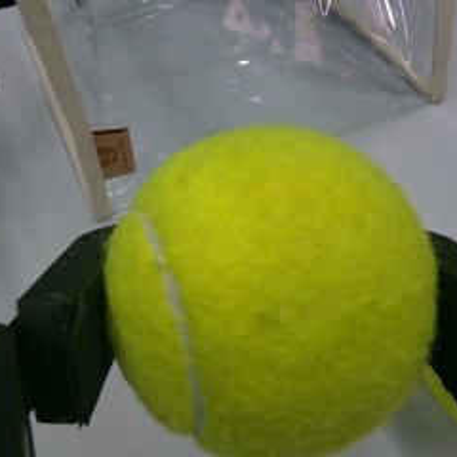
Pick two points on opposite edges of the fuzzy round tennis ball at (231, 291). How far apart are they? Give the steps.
Actual size ≈ 5.7 cm
Endpoints: (107, 291), (435, 291)
Apparent size = 435 − 107 = 328 px
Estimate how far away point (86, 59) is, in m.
0.324
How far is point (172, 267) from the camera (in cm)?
6.4
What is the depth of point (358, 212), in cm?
6.5
